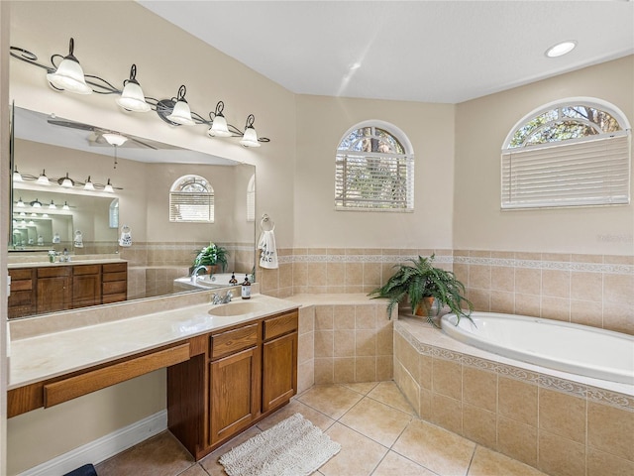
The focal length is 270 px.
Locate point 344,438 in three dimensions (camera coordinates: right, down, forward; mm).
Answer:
(179, 1321, 1776)

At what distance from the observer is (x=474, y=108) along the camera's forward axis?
2.77 meters

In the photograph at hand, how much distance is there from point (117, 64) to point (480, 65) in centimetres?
266

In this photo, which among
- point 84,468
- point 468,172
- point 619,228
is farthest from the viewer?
point 468,172

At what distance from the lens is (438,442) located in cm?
175

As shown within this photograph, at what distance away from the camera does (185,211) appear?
6.30ft

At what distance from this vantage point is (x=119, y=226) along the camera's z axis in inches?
63.8

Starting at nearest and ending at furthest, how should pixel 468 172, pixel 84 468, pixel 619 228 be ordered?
pixel 84 468, pixel 619 228, pixel 468 172

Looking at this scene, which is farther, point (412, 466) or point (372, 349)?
point (372, 349)

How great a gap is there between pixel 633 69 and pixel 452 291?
2158mm

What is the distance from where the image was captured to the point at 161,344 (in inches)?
51.8

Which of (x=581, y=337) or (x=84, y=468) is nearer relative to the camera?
(x=84, y=468)

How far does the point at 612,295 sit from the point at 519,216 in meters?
0.88

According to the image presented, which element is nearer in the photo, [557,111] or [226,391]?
[226,391]

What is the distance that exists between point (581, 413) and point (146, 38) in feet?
10.9

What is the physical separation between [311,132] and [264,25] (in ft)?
3.42

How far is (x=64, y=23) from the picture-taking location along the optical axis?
1.39 metres

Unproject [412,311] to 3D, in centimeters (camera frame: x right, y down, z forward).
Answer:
(90, 70, 255)

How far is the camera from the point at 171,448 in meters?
1.66

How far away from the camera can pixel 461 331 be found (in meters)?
1.99

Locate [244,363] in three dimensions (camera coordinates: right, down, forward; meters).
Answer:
(-0.45, 0.78, 1.68)

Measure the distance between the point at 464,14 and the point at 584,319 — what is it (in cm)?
251

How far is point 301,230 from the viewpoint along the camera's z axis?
109 inches
